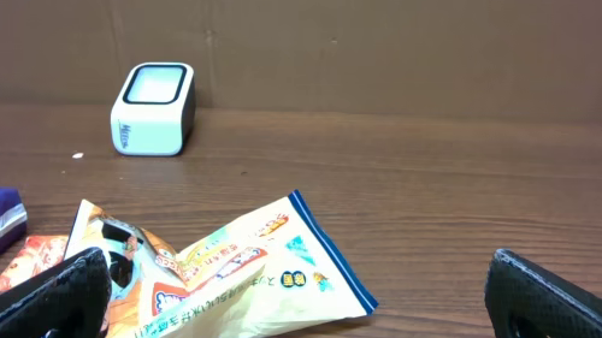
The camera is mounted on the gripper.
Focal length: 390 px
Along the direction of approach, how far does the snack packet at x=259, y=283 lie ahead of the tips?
About 0.128m.
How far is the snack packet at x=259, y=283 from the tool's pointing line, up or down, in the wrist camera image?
Down 0.139m.
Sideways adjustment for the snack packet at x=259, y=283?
Left 0.025m.
